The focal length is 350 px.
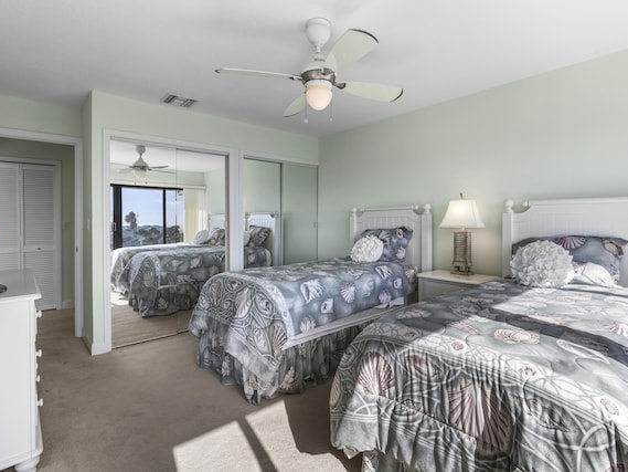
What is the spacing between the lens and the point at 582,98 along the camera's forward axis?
8.78 feet

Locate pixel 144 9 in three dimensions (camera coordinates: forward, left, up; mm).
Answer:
(2065, 977, 1305)

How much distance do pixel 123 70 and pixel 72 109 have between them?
1437 mm

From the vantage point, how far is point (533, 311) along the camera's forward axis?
1691mm

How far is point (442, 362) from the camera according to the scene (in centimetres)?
131

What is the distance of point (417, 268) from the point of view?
147 inches

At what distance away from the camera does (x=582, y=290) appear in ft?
6.96

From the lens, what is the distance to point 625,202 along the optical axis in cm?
239

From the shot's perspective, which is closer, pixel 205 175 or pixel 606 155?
pixel 606 155

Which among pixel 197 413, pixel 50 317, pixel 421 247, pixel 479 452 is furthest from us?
pixel 50 317

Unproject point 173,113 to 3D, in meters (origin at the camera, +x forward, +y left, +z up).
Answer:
(3.81, 1.49, 1.31)

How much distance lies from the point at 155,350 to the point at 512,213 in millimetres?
3533

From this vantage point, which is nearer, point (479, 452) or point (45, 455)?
point (479, 452)

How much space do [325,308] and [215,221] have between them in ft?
6.88

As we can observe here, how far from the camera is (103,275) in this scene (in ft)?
11.2

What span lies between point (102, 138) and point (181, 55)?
4.29ft

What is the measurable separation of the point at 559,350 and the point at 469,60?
2.29 meters

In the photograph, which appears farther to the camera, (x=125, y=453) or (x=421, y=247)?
(x=421, y=247)

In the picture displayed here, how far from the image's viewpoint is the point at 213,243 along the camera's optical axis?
4.14 metres

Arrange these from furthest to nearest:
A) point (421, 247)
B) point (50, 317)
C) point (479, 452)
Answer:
point (50, 317)
point (421, 247)
point (479, 452)

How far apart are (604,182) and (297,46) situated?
2.50 meters

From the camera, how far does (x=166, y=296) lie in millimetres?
3876

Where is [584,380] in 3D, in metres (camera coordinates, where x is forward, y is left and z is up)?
(1.03, -0.81, -0.43)
